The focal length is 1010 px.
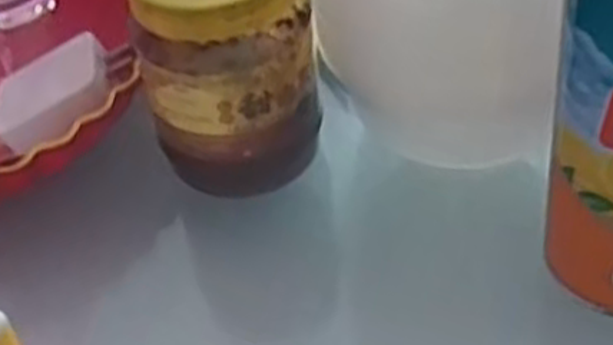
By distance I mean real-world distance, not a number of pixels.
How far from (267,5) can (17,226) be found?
0.555 ft

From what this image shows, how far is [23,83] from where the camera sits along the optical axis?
47.8 cm

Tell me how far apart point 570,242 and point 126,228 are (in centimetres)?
22.2

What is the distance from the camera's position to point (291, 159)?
17.52 inches

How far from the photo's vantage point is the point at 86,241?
490 mm

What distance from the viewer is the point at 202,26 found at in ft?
1.276

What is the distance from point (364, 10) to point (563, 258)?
4.88 inches

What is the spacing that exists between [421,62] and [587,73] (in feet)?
0.321

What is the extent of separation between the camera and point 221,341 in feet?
1.719

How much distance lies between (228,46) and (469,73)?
0.096 meters

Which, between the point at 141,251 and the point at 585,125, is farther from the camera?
the point at 141,251

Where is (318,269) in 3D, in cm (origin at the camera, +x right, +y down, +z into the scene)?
(0.6, 5.0, 51.8)

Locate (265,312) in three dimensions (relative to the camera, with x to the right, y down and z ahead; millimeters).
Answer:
(-21, 73, 523)

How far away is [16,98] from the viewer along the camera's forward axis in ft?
1.559

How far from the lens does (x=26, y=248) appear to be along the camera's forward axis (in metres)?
0.477

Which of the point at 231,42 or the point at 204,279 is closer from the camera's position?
the point at 231,42

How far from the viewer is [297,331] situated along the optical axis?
20.71 inches

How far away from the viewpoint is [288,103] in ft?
1.378

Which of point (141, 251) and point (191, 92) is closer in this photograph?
point (191, 92)

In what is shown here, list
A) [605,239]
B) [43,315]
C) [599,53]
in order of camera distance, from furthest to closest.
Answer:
[43,315] > [605,239] > [599,53]

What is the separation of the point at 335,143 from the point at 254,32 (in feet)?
0.355

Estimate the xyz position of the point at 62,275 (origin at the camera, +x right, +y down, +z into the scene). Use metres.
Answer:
(-0.118, 0.050, 0.489)

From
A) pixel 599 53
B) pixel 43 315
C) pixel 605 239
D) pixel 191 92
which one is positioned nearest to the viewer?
pixel 599 53
